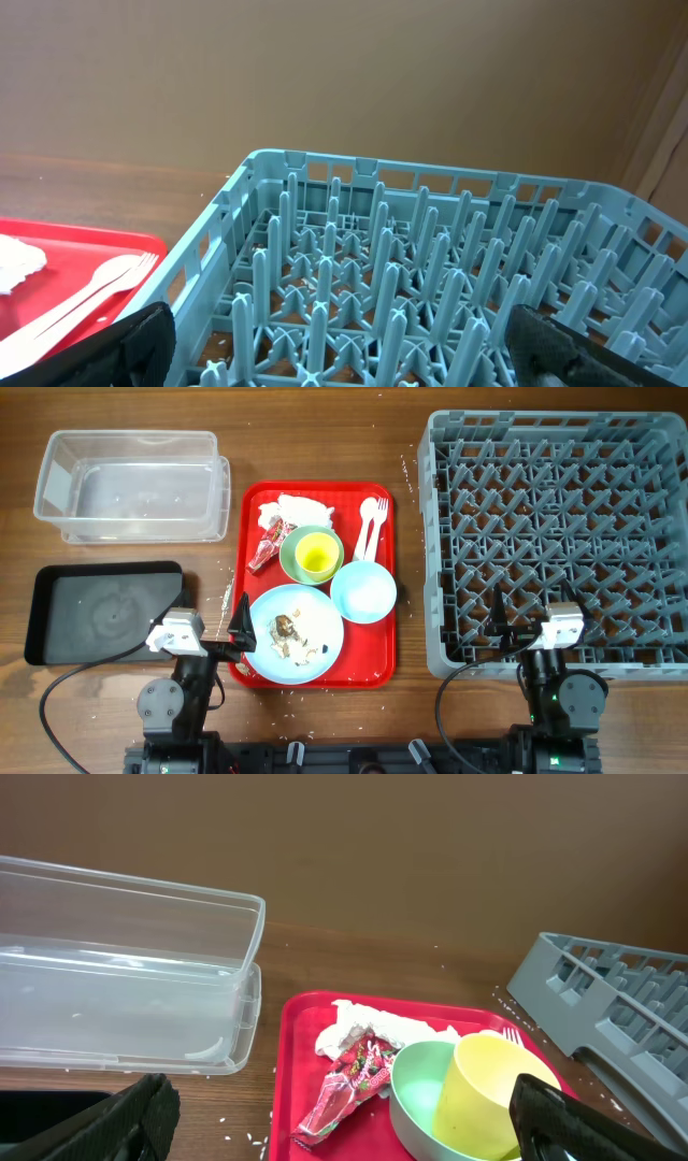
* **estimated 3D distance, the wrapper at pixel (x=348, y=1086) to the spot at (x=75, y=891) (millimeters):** 364
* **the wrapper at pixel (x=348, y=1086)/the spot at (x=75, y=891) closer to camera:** wrapper at pixel (x=348, y=1086)
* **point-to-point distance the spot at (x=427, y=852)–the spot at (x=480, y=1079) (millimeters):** 414
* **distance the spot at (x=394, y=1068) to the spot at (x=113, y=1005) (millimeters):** 227
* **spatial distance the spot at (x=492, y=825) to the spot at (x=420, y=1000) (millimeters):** 325
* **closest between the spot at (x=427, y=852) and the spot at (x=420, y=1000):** spot at (x=420, y=1000)
